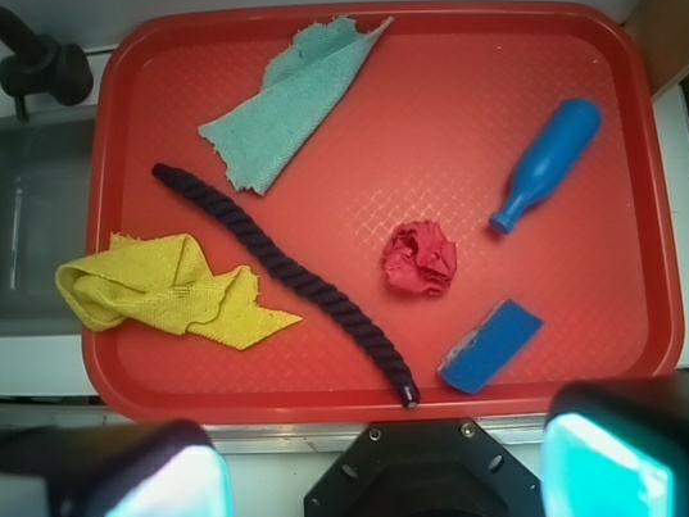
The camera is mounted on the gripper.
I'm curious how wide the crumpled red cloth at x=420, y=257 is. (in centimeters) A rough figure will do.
Maybe 5 cm.
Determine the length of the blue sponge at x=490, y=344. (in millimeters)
around 67 mm
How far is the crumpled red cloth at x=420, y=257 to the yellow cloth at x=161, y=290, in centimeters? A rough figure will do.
It comes to 16 cm.
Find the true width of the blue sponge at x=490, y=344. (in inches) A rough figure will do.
Approximately 1 in.
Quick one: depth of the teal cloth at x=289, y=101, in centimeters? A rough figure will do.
Close to 30 cm.
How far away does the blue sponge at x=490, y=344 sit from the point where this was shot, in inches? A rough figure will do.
It's about 10 in away.
